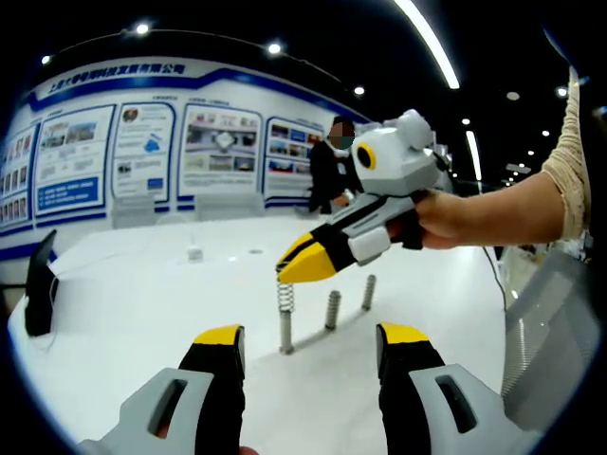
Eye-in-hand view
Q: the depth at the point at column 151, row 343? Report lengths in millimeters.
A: About 162 millimeters from the camera.
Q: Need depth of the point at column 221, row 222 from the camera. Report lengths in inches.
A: It's roughly 37.9 inches from the lens.
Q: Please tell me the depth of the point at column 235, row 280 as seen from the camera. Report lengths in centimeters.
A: 36.8 centimeters or so.
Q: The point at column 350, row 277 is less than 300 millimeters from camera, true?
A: no
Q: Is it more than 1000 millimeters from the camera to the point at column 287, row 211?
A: yes
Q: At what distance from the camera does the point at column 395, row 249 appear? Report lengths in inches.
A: About 25.5 inches from the camera.
